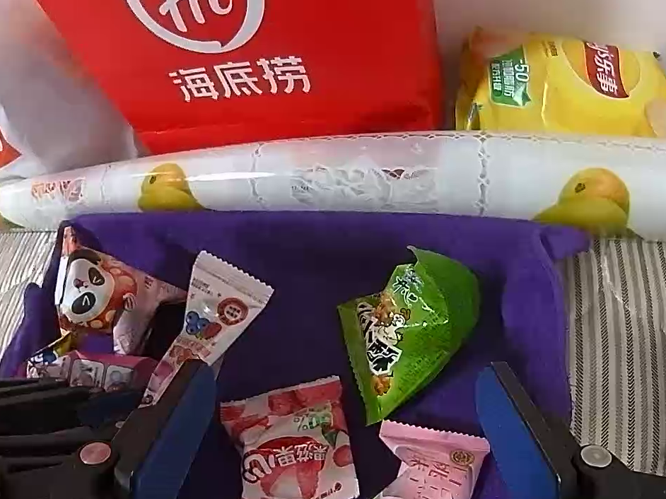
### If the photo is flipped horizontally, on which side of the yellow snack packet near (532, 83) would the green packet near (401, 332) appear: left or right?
Right

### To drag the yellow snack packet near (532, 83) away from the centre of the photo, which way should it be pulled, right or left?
Right

